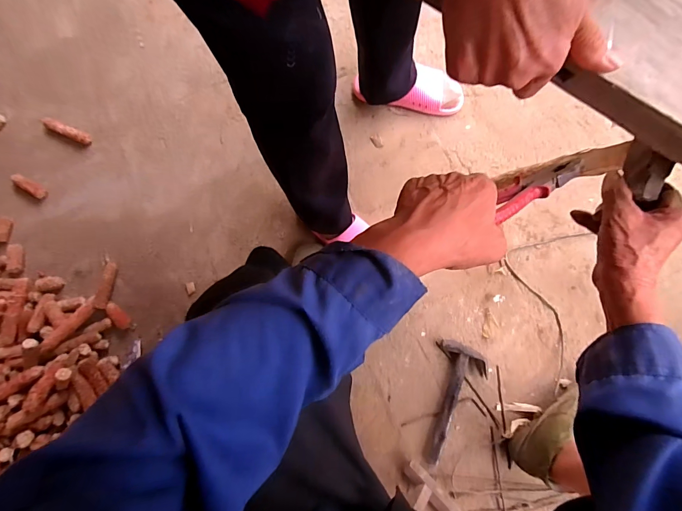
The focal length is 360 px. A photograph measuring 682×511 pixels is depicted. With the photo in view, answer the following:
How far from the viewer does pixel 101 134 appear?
88.0 cm

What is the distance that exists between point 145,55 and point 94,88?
0.498 feet

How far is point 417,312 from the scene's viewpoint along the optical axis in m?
0.767

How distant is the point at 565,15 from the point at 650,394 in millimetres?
302

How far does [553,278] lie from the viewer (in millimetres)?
743

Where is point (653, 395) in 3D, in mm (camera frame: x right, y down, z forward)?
(259, 117, 296)

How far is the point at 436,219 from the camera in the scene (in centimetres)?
27.2

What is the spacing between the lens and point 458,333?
2.450 ft

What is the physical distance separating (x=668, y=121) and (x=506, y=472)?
0.670m

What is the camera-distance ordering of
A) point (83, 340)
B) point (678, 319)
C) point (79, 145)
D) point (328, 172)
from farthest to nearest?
point (79, 145) > point (83, 340) > point (678, 319) > point (328, 172)

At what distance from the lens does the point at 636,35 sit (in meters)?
0.278

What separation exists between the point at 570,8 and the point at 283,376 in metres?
0.315

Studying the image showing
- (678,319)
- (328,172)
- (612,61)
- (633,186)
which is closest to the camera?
(612,61)

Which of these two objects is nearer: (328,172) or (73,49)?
(328,172)

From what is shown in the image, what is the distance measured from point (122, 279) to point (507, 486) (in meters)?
0.929

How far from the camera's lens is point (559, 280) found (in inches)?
29.16

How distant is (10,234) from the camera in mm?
859

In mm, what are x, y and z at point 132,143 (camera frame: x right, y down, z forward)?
(-513, -276, 875)

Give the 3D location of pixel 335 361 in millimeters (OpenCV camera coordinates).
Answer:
(-4, 77, 260)

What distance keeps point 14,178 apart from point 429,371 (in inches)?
42.24

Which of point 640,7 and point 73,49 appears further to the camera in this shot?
point 73,49

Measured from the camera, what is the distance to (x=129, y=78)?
0.904m

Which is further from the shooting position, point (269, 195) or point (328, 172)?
point (269, 195)
